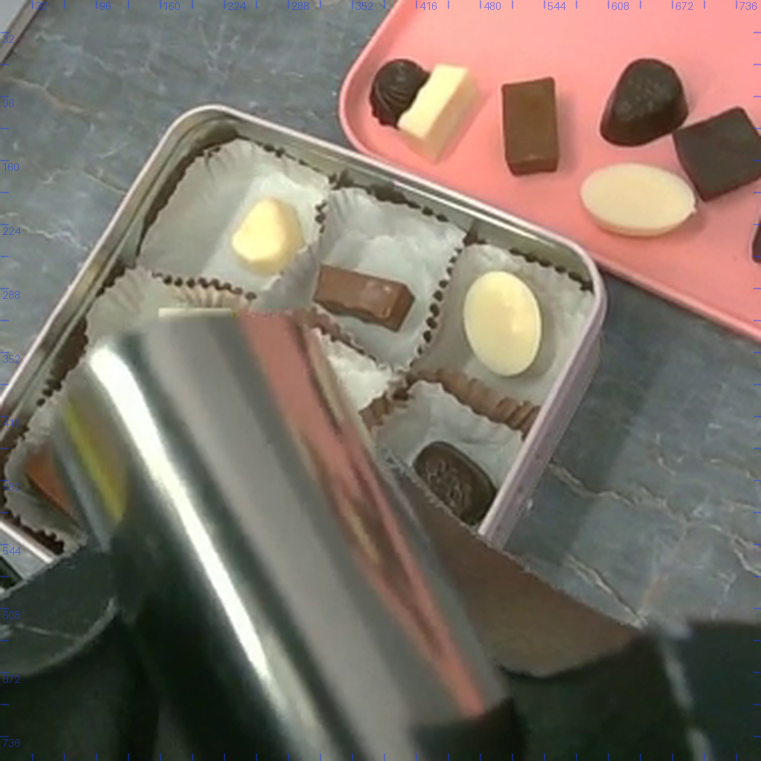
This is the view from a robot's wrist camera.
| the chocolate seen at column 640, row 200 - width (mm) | 40 |
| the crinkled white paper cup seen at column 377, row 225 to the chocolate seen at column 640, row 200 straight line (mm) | 99 |
